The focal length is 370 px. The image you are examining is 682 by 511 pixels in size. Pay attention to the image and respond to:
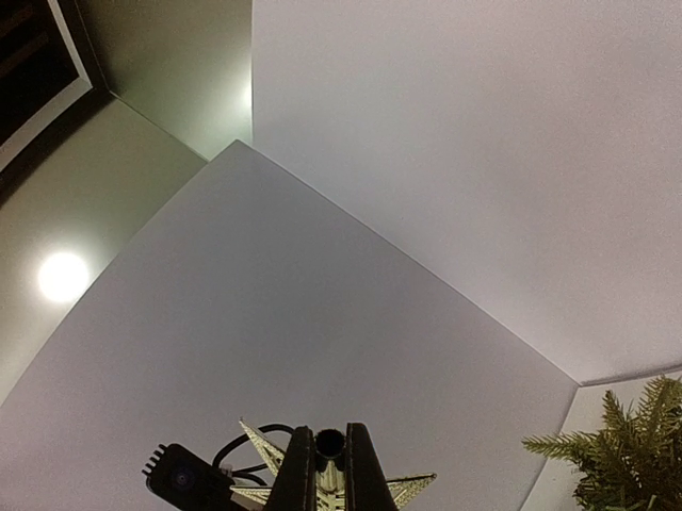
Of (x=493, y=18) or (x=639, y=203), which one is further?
(x=639, y=203)

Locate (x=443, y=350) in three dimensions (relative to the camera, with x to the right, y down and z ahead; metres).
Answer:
(0.211, 0.181, 0.665)

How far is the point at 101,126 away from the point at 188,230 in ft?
3.183

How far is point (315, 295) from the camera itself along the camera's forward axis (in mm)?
672

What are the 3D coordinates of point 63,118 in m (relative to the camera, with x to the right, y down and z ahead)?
(-1.167, -0.595, 1.209)

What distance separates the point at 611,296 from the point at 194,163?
4.126 feet

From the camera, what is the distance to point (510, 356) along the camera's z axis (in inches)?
26.72

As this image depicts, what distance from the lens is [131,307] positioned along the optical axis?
24.01 inches

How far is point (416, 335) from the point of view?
26.36 inches

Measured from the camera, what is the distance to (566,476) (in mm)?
508

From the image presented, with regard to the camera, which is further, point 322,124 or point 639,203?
point 322,124

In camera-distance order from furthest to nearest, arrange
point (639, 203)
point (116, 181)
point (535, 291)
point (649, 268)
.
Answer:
point (116, 181), point (535, 291), point (649, 268), point (639, 203)

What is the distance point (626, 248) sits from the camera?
0.378 metres

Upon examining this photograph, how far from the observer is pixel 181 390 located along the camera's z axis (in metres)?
0.572

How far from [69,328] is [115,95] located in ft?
3.892

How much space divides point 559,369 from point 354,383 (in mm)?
471

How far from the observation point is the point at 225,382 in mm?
589
